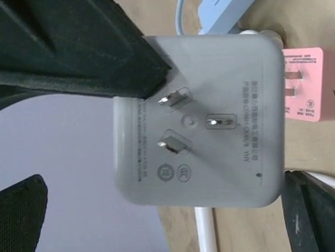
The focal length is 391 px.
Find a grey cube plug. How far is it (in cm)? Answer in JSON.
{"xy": [199, 119], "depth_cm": 12.5}
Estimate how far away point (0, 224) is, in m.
0.109
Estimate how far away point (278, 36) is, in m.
0.421
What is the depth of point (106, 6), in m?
0.120
